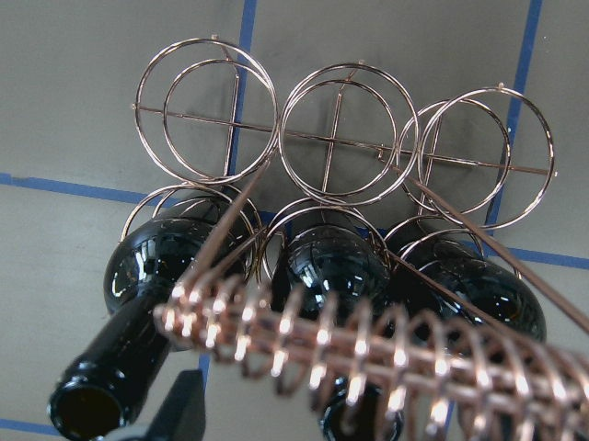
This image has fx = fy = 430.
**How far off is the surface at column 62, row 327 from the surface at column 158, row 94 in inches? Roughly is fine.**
About 9 inches

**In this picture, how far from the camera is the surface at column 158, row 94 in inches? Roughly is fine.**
About 14 inches

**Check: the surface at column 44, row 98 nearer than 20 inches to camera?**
Yep

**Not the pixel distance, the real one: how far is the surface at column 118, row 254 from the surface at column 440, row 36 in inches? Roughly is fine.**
About 12 inches

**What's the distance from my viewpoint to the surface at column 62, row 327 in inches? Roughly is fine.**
About 15 inches

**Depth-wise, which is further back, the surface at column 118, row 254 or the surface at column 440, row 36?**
The surface at column 440, row 36

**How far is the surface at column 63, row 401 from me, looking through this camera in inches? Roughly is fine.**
About 5 inches

